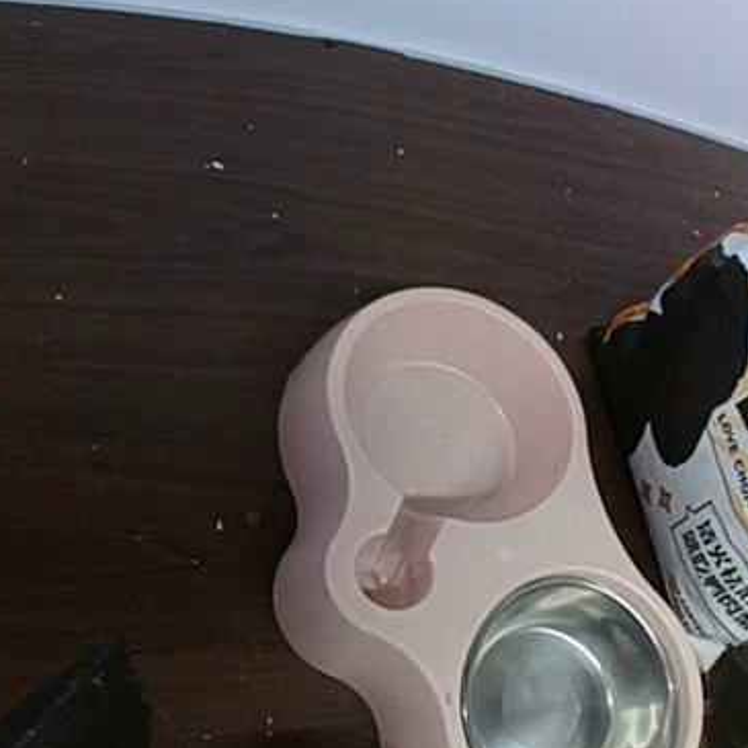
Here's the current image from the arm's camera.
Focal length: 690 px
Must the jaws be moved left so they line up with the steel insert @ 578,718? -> No.
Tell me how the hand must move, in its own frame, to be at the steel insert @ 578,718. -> 3.0 inches right; 8.2 inches down; 5.2 inches forward.
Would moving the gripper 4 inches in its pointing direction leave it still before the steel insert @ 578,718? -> Yes.
